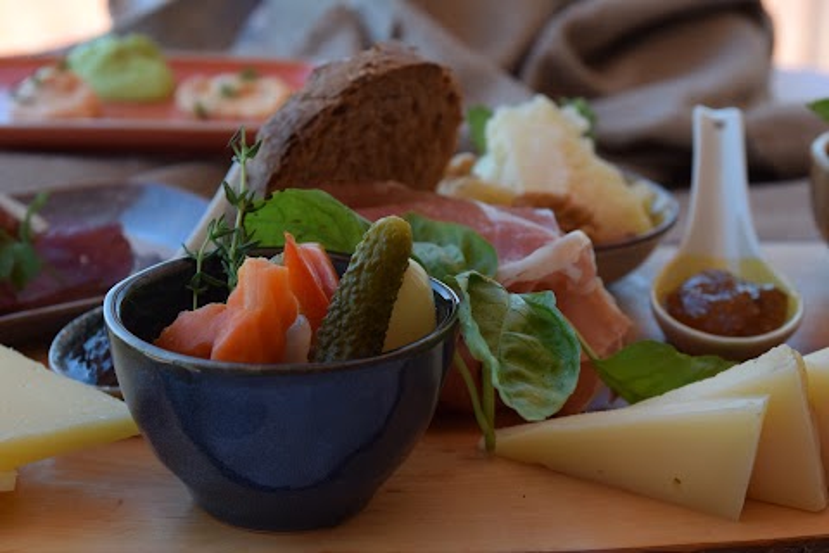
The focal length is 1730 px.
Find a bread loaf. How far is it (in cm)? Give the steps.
Pixel: (363, 125)
Edges: (249, 165), (460, 95)
Size in the image = sqrt((460 - 249)^2 + (165 - 95)^2) = 222 px
True size: about 7.3 cm
Depth = focal length * true size / size in the image = 1730 * 7.3 / 222 = 56.9 cm
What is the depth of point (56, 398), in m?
0.492
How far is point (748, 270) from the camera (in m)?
0.634
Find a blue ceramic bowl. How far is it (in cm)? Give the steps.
Pixel: (273, 410)
Edges: (118, 379), (415, 441)
Size in the image = sqrt((415 - 118)^2 + (441 - 379)^2) = 303 px
True size: about 7.8 cm
Depth = focal length * true size / size in the image = 1730 * 7.8 / 303 = 44.5 cm
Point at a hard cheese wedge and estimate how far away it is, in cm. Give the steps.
Pixel: (651, 450)
Edges: (496, 443), (755, 453)
Size in the image = sqrt((755 - 496)^2 + (453 - 443)^2) = 259 px
True size: about 7.1 cm
Depth = focal length * true size / size in the image = 1730 * 7.1 / 259 = 47.4 cm
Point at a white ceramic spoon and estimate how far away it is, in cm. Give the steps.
Pixel: (721, 239)
Edges: (715, 109), (724, 356)
Size in the image = sqrt((724 - 715)^2 + (356 - 109)^2) = 247 px
True size: about 9.3 cm
Depth = focal length * true size / size in the image = 1730 * 9.3 / 247 = 65.1 cm
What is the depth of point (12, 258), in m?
0.618
